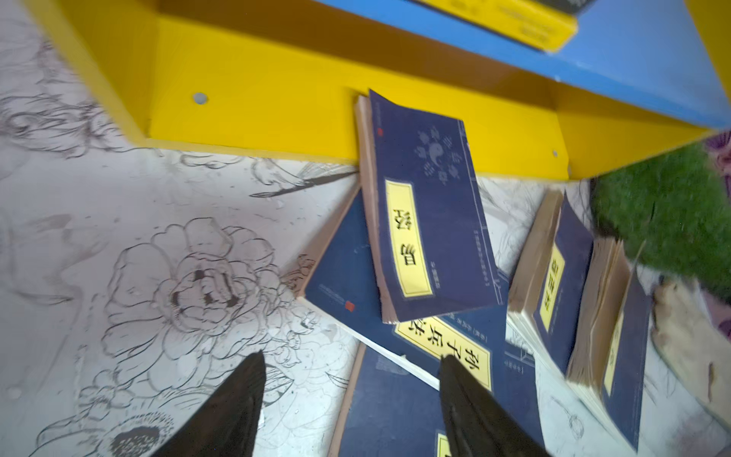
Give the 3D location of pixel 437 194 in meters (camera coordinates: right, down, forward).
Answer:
(0.079, -0.026, 0.243)

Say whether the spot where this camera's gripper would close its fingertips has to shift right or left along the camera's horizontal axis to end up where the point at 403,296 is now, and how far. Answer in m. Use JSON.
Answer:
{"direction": "right", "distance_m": 0.037}

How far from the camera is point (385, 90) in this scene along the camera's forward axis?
27.1cm

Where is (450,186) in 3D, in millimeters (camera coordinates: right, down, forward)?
(95, -34, 253)

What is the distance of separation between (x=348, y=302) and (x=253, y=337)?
0.230 feet

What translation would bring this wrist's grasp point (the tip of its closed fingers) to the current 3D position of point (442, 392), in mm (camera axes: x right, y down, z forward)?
(33, 9, 1)

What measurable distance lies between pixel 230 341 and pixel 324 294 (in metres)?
0.070

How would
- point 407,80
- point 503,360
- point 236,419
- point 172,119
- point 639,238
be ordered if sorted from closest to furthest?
point 236,419 → point 172,119 → point 503,360 → point 407,80 → point 639,238

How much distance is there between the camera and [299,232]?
210 mm

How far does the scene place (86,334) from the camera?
0.492 ft

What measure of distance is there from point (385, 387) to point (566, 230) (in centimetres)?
29.1

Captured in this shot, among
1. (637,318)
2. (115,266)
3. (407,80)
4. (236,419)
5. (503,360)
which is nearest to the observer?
(236,419)

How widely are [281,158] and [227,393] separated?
0.181 m

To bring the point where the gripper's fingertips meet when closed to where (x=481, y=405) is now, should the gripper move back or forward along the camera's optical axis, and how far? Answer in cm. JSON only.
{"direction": "back", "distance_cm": 2.2}

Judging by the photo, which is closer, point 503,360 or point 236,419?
point 236,419

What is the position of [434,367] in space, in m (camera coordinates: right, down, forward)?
(0.060, 0.101, 0.192)

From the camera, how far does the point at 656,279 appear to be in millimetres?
398

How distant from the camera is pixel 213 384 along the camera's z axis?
0.166m

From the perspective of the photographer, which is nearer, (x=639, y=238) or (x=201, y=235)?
(x=201, y=235)

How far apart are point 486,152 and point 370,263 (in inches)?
8.18

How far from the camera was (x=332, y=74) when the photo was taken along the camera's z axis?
0.820 feet

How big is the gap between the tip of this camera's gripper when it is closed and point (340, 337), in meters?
0.114

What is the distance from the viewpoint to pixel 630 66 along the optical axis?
0.173m

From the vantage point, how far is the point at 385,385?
0.640 ft

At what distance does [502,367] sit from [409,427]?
0.099m

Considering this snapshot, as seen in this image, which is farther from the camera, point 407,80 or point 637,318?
point 637,318

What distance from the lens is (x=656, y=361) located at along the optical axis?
13.78 inches
